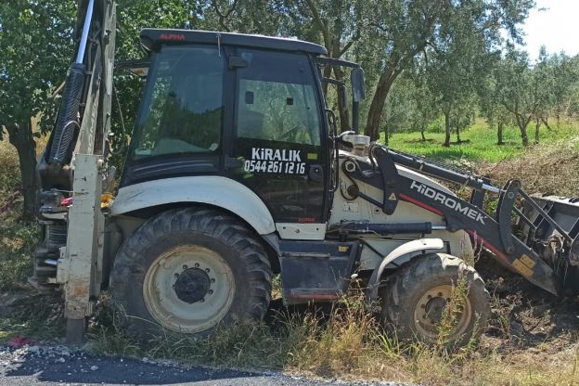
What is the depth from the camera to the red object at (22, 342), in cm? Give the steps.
Edges: (7, 344), (33, 340)
True size parallel to the image plane ≈ 21.0 cm
Size in the image = √((33 − 7)² + (344 − 340)²) = 26 px
Focal length ≈ 580 px
Distance = focal length × true size / size in the image = 580 × 21.0 / 26 = 468.5 cm
